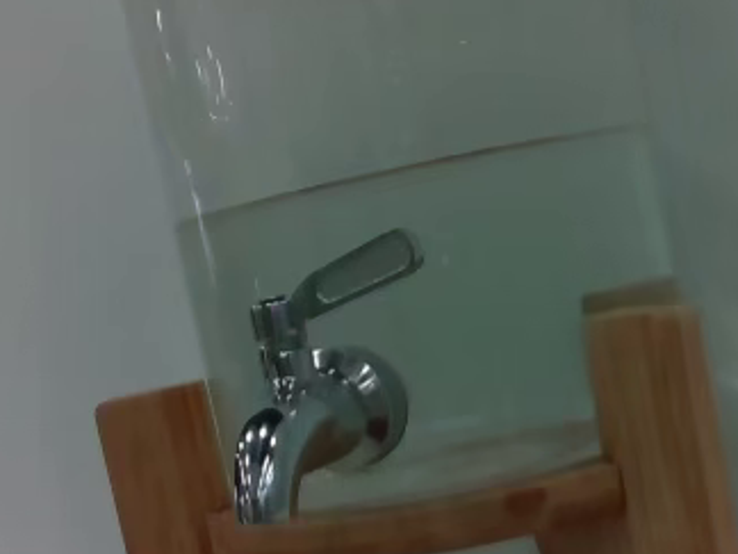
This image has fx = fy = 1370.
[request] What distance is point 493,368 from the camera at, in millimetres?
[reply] 384
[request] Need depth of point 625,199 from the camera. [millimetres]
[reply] 405
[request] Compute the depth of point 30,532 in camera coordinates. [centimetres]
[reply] 77.7
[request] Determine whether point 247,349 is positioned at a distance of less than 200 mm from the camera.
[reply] No.
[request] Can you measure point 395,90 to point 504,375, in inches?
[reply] 3.4
